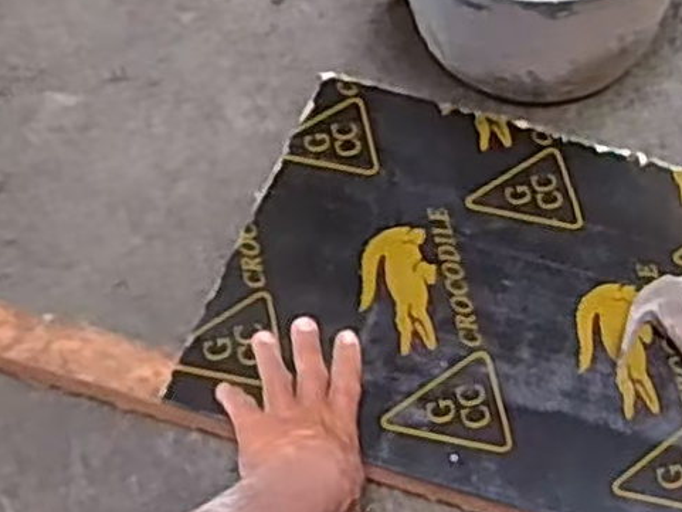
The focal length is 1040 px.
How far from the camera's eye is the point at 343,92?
35.92 inches

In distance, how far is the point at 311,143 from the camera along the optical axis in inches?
34.82

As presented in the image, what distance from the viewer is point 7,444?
0.850m

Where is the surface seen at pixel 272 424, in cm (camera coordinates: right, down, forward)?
(-4.1, 11.2, 69.9)

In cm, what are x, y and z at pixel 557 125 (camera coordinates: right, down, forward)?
(18.6, -11.0, 87.2)

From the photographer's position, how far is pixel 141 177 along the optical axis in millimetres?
921

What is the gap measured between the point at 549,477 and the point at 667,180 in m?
0.281

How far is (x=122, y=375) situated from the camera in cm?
80.3

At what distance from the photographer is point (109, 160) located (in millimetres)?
935

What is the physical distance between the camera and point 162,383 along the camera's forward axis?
31.16 inches

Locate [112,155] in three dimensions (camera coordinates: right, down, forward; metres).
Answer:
(-0.182, -0.081, 0.936)

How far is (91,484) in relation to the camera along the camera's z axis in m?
0.825

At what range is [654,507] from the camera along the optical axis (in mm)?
682
